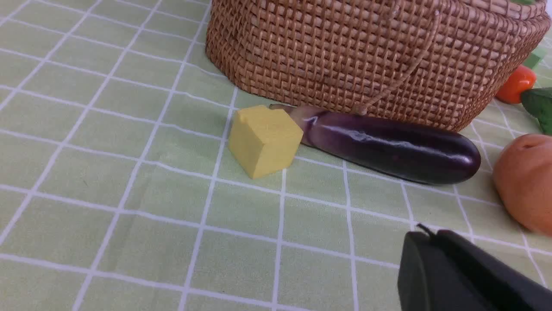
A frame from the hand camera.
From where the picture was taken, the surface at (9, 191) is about 20.6 centimetres away.
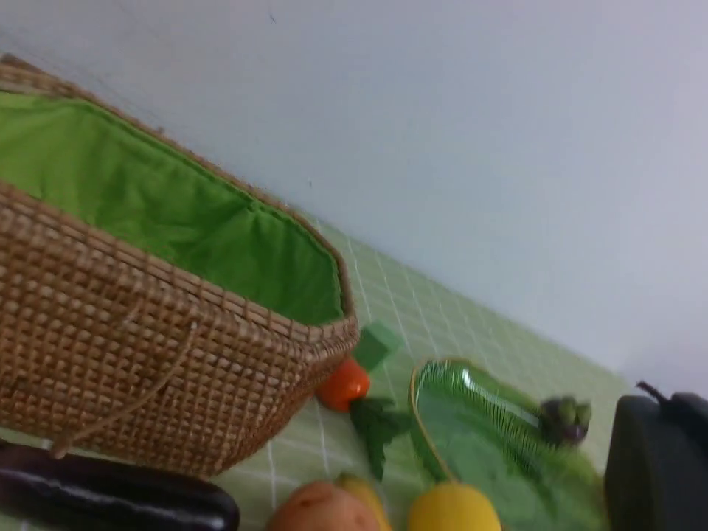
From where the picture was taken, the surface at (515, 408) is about 68.7 centimetres away.
